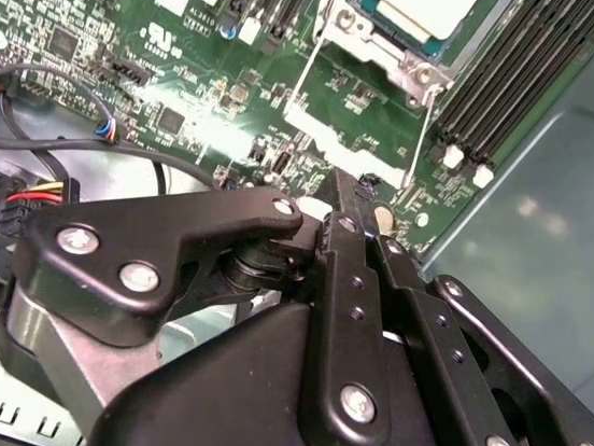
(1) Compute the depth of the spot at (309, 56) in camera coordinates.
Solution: Roughly 8.1 inches.
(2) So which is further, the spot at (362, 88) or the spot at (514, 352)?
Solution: The spot at (362, 88).
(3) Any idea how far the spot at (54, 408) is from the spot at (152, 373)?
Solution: Roughly 7.0 inches.
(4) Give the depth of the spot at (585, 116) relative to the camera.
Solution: Roughly 7.6 inches.
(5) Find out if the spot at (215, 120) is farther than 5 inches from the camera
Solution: Yes.
